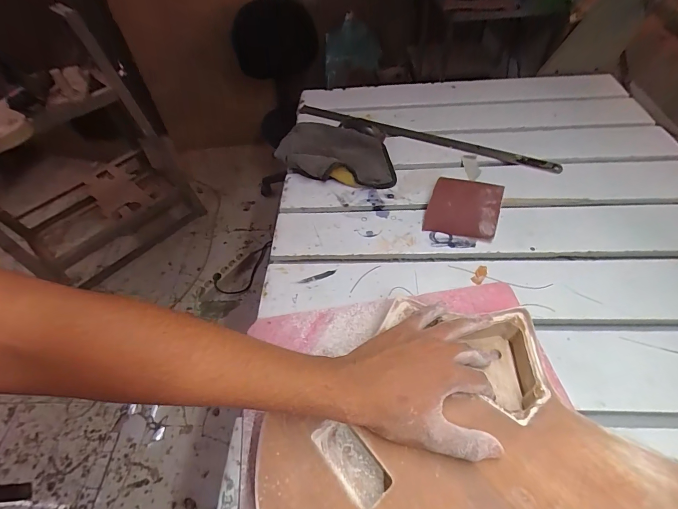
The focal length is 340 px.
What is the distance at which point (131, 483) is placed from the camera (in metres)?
1.035

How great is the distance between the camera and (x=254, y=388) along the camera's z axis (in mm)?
249

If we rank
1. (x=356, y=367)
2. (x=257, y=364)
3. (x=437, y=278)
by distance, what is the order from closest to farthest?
(x=257, y=364) < (x=356, y=367) < (x=437, y=278)

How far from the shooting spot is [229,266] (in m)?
1.490

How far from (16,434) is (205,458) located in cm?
66.1

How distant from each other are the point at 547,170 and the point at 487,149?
10.5cm

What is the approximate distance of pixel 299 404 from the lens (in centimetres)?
26.3

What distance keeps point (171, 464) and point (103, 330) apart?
3.608ft

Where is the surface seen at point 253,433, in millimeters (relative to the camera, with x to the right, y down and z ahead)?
(-89, 185, 354)

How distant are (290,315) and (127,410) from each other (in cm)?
107.3

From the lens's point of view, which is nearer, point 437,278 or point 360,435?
point 360,435

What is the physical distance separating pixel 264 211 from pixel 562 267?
1526 millimetres

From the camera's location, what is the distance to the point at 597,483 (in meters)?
0.271

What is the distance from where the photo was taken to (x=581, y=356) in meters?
0.386

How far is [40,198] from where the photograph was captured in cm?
161.8

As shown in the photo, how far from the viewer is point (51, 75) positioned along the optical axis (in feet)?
4.219

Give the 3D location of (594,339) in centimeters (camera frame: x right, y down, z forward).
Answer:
(29.7, 9.9, 39.8)

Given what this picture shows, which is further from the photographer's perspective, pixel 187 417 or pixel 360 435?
pixel 187 417

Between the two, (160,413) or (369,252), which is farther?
(160,413)

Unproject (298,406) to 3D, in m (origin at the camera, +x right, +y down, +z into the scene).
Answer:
(-0.031, 0.117, 0.264)

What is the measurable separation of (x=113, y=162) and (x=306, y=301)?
77.16 inches

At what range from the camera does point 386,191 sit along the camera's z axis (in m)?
0.574

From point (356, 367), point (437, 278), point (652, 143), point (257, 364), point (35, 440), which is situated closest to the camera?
point (257, 364)
